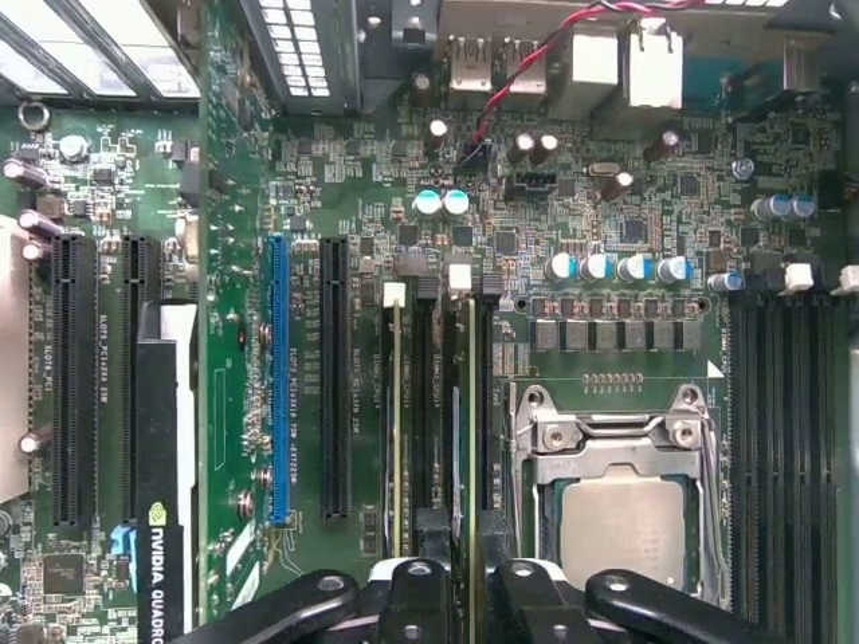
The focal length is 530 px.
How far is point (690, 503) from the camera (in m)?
0.18
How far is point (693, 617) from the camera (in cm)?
8.5
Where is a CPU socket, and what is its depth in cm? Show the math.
Pixel: (620, 498)
Edges: (512, 493), (717, 493)
Size in the image = 717 - 512 = 205 px
Physical size ≈ 7.3 cm
Distance from the camera = focal length * physical size / size in the image = 530 * 7.3 / 205 = 18.9 cm
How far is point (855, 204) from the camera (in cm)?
19.1
